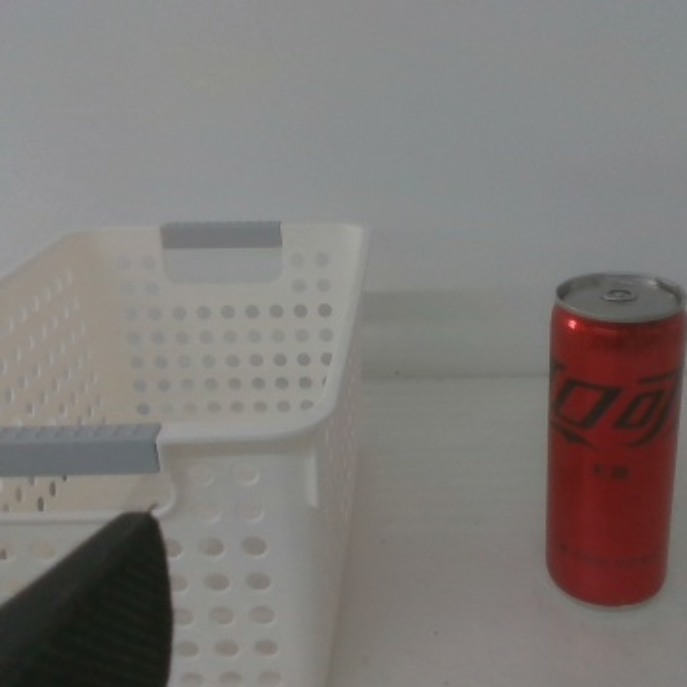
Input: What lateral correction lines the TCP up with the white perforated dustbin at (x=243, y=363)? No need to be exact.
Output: 11 centimetres left
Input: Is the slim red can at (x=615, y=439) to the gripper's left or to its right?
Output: right
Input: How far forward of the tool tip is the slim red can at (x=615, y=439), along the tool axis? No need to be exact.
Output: 21 centimetres
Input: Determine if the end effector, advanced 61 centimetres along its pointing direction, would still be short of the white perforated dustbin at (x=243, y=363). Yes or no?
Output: no
